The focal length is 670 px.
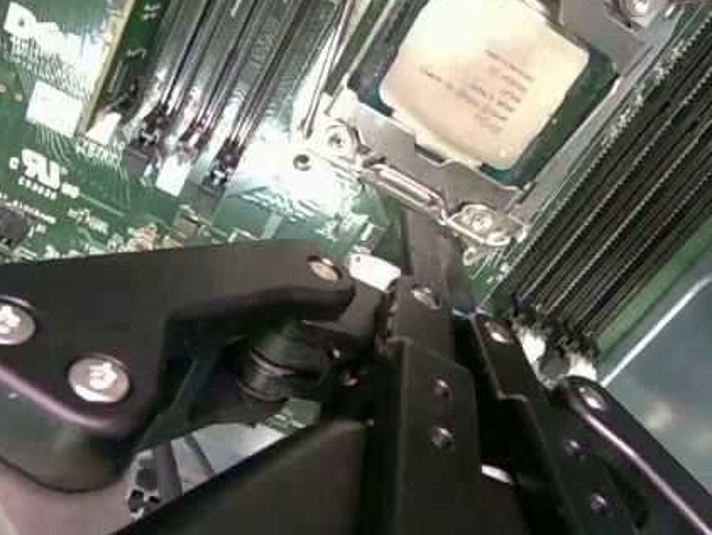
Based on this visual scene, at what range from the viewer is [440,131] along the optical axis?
7.11 inches

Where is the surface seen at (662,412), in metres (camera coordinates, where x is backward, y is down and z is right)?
(-0.192, 0.042, 0.089)

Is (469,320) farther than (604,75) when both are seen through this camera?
No

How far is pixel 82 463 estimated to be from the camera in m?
0.067

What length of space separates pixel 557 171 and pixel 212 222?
0.337 ft

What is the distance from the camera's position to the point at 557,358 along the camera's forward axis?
205 millimetres

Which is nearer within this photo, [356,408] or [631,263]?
[356,408]

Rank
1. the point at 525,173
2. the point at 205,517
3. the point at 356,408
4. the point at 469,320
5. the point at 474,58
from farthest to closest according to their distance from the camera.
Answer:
the point at 525,173 → the point at 474,58 → the point at 469,320 → the point at 356,408 → the point at 205,517

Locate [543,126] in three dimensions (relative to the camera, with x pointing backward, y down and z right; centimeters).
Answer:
(-17.8, -3.8, 5.0)

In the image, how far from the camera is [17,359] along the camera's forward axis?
0.221 ft

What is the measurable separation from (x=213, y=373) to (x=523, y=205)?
0.119 meters

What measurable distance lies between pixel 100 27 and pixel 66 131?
32mm

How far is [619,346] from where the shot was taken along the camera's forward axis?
0.219 metres

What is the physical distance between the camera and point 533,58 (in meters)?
0.170

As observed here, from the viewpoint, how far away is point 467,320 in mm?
136

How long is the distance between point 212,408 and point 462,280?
0.066 metres

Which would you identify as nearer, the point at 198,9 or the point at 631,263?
the point at 198,9

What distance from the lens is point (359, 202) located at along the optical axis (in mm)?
199

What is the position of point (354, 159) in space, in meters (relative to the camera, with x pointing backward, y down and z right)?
(-0.189, -0.030, 0.000)

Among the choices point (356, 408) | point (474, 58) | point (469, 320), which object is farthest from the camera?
point (474, 58)

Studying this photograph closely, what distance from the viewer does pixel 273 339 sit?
0.357 feet

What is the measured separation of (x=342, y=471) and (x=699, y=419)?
137 mm

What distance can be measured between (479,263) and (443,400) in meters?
0.121
